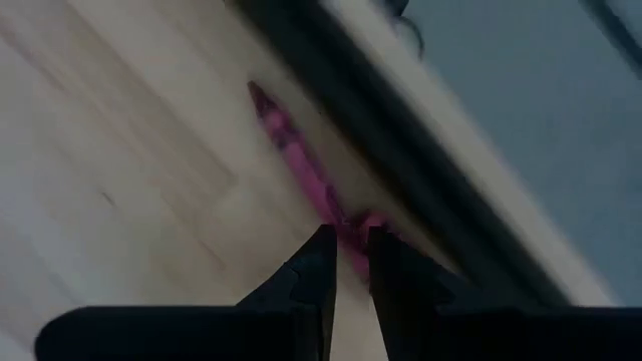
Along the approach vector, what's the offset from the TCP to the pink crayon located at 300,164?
1.8 centimetres
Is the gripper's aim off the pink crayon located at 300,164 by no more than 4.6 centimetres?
Yes
